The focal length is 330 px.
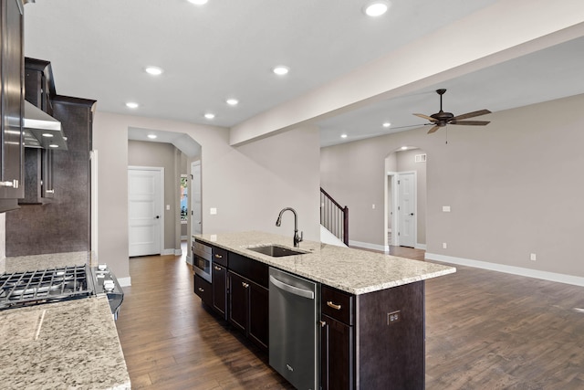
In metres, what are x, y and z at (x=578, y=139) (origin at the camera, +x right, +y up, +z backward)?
(4.35, 0.84, -5.02)

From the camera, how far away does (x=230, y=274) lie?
128 inches

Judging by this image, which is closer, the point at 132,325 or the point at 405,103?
the point at 132,325

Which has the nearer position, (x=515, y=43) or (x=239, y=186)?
(x=515, y=43)

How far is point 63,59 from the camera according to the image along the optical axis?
3.12 meters

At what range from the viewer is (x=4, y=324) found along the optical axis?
127 cm

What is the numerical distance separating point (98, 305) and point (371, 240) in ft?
25.2

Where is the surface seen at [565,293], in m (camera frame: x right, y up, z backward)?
(3.79, -1.37, -4.60)

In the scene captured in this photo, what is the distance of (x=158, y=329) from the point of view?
346cm

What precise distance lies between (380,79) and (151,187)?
6175 mm

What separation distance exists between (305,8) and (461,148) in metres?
5.34

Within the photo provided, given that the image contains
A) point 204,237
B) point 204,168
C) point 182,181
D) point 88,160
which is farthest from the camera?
point 182,181

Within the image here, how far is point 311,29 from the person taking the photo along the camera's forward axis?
259 cm

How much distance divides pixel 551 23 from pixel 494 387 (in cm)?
245

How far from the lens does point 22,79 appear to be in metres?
1.32

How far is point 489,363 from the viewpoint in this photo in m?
2.70

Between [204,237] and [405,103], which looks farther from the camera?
[405,103]

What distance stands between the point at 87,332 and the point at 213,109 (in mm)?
4095

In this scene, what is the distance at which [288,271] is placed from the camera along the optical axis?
2309mm

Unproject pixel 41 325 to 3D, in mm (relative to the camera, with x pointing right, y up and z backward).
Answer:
(-968, -504, -1280)

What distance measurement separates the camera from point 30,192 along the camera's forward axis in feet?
7.55

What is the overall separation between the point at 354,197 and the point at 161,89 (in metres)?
6.16

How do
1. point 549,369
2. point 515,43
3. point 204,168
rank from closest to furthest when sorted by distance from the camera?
point 515,43
point 549,369
point 204,168
